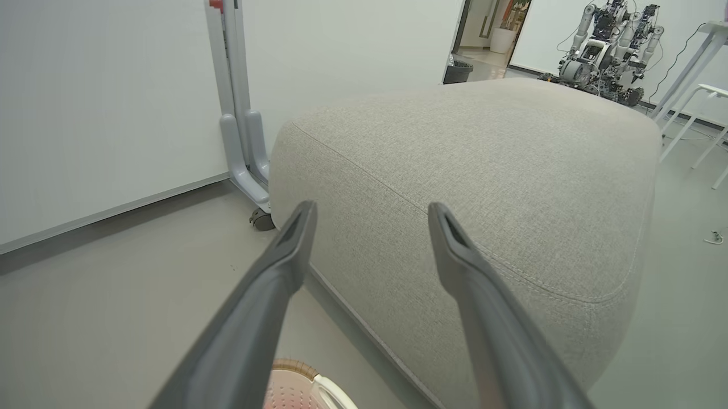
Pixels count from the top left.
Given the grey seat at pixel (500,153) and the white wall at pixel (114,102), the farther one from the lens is the white wall.
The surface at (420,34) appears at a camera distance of 41.4 inches.
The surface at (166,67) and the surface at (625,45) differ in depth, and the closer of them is the surface at (166,67).
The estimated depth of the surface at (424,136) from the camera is 15.7 inches.
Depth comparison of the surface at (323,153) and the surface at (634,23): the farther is the surface at (634,23).
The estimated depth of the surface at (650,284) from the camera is 28.1 inches.
